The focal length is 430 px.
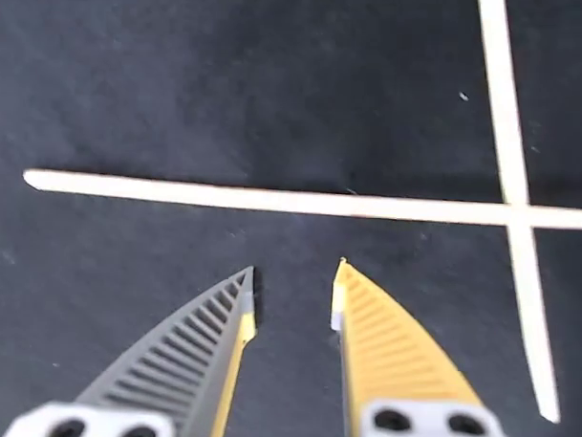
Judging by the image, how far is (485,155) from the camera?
0.441 ft

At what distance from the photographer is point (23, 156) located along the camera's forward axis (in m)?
0.150

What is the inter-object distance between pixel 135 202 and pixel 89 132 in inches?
1.08

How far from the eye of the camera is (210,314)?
106 millimetres

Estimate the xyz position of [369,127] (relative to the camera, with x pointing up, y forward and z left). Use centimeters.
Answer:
(2.8, 13.5, -2.4)

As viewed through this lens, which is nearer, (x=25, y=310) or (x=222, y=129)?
(x=222, y=129)

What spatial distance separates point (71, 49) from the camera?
135 millimetres

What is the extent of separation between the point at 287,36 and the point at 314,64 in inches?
0.45

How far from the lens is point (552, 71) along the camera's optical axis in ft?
0.409

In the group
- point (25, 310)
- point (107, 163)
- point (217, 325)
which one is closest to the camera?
point (217, 325)

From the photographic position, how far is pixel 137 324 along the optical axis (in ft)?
0.556

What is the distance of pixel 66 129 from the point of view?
145mm

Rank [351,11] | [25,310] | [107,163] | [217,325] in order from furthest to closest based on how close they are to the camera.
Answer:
[25,310] > [107,163] > [351,11] > [217,325]

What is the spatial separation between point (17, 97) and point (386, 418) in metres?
0.147

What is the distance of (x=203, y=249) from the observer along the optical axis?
0.509ft

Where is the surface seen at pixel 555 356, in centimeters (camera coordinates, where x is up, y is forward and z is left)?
(-4.8, 15.5, -9.2)

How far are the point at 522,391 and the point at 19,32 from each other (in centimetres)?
21.1

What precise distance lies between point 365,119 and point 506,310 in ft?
0.268

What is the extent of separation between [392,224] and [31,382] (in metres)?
0.166

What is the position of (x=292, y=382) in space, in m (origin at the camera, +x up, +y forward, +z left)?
(-0.064, 0.170, -0.001)

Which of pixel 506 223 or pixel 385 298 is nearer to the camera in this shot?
pixel 385 298

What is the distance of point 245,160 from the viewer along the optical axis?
0.467ft

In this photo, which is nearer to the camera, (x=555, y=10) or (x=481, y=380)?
(x=555, y=10)
